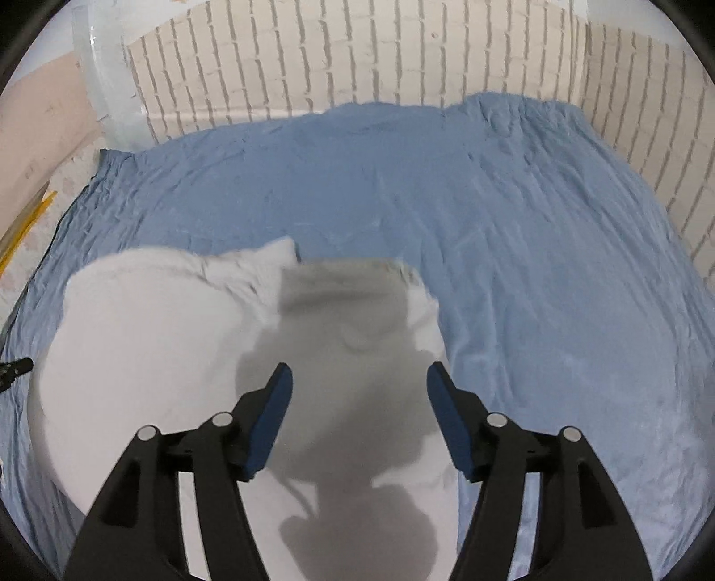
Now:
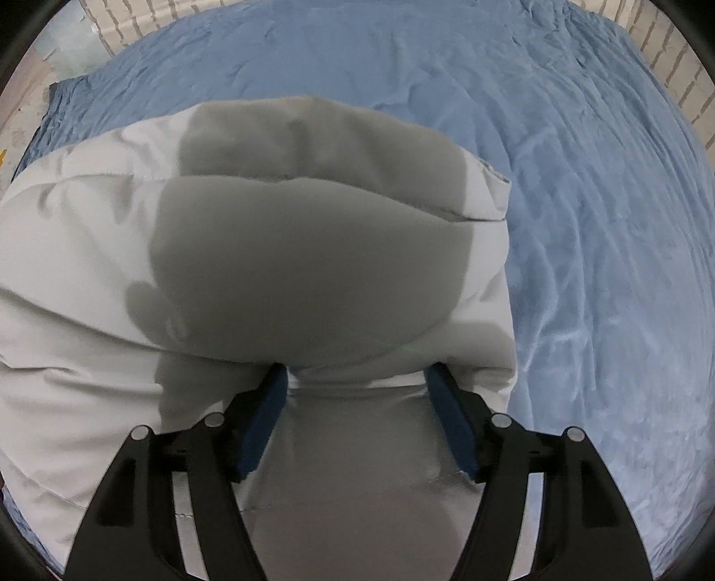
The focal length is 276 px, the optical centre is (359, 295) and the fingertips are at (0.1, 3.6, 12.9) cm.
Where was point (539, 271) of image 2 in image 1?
[453, 322]
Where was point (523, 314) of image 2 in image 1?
[444, 345]
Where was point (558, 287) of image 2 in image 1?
[469, 330]
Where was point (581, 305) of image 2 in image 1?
[491, 338]
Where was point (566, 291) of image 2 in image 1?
[476, 331]
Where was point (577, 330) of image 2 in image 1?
[486, 354]
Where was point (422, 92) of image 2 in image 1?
[390, 219]
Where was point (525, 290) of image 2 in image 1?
[446, 331]
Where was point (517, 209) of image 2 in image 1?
[442, 289]
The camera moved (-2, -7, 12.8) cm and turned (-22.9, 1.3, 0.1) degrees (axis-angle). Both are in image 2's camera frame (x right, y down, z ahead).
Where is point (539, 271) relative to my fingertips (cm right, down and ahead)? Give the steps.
Match in image 1: (453, 322)
Lens distortion: too large to triangulate
Depth by eye ≈ 15.3 cm
Right of the camera ≈ 11.9 cm
Down from the camera ≈ -1.5 cm
From the fingertips = (right, down, depth) - fingertips = (11.9, -1.5, 15.3) - (0.1, 3.6, 12.9) = (11.8, -5.1, 2.4) cm
Between the fingers? no
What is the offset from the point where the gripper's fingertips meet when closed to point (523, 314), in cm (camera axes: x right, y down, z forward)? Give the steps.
Match in image 1: (444, 345)
Lens distortion: too large to triangulate
Depth by eye ≈ 14.8 cm
Right of the camera ≈ 10.2 cm
Down from the camera ≈ 1.2 cm
From the fingertips = (right, down, depth) - fingertips = (10.2, 1.2, 14.8) - (0.1, 3.6, 12.9) = (10.1, -2.4, 1.9) cm
Between the fingers? no
